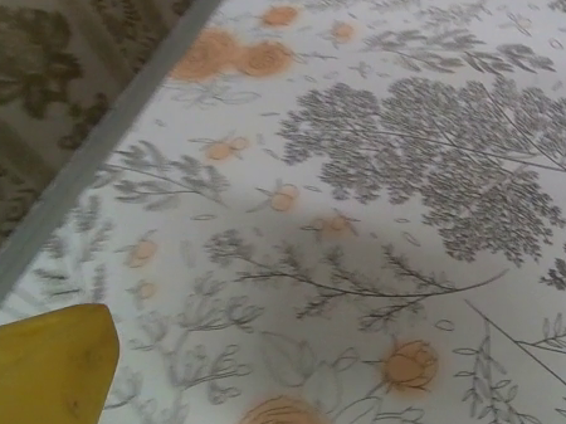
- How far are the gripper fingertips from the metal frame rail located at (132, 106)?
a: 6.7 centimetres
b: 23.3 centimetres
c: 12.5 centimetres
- b
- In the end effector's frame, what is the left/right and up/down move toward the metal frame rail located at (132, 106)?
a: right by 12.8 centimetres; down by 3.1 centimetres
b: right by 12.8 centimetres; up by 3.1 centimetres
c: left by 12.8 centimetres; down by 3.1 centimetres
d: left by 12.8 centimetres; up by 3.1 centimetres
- c
